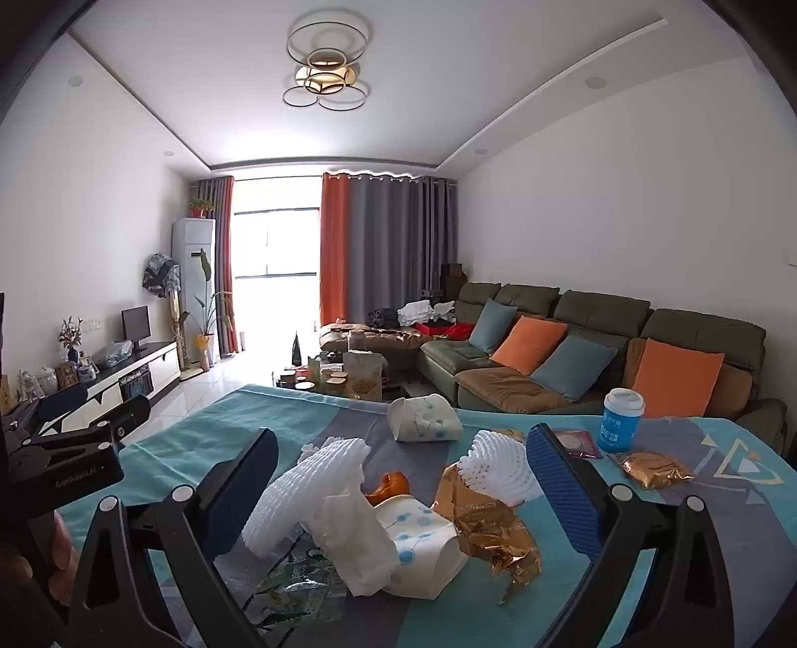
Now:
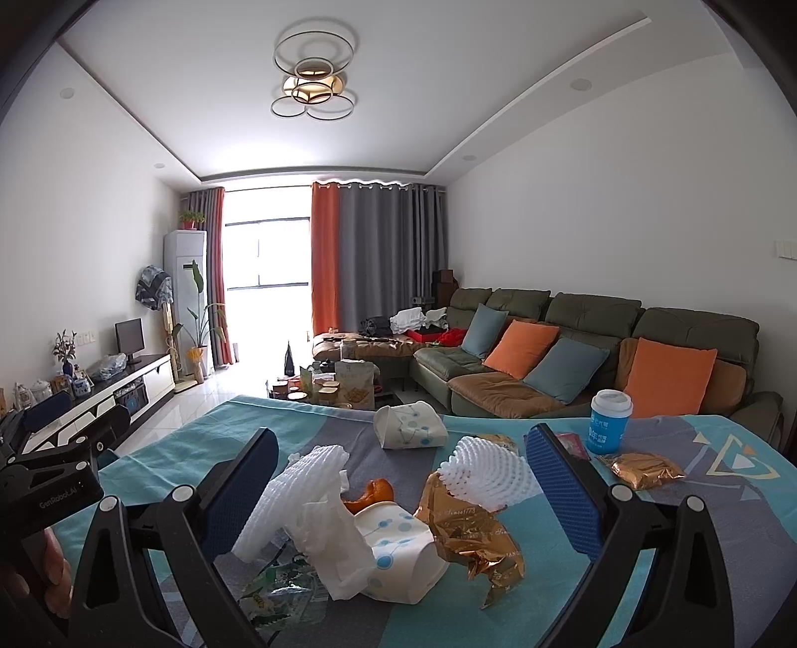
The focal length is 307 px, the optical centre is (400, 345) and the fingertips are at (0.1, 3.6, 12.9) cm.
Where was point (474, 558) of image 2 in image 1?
[499, 553]
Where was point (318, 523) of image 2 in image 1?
[339, 516]
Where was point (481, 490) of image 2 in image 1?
[500, 484]
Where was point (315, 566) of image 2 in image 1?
[333, 561]
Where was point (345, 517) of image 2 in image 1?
[366, 510]
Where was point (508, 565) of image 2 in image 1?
[530, 560]
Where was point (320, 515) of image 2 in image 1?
[341, 508]
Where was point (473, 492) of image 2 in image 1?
[492, 487]
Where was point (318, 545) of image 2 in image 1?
[338, 539]
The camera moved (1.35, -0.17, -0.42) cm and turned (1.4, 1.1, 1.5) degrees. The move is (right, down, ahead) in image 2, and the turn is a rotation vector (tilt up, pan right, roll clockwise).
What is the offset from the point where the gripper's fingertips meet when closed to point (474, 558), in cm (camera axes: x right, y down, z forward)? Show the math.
Same point in image 1: (499, 553)
Lens distortion: too large to triangulate
Estimated depth: about 13.7 cm
Right of the camera: about 4.1 cm
Down from the camera: about 11.9 cm
Offset = (right, down, depth) - fingertips = (4.1, 11.9, 13.7) - (0.1, 3.6, 12.9) = (4.0, 8.3, 0.8) cm
Would the fingertips close on that exact spot? no
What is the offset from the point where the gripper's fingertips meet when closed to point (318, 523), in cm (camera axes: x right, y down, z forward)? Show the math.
Same point in image 1: (339, 516)
Lens distortion: too large to triangulate
Estimated depth: about 15.4 cm
Right of the camera: about -4.9 cm
Down from the camera: about 10.5 cm
Offset = (right, down, depth) - fingertips = (-4.9, 10.5, 15.4) - (0.1, 3.6, 12.9) = (-5.0, 6.9, 2.5) cm
Would the fingertips close on that exact spot? no
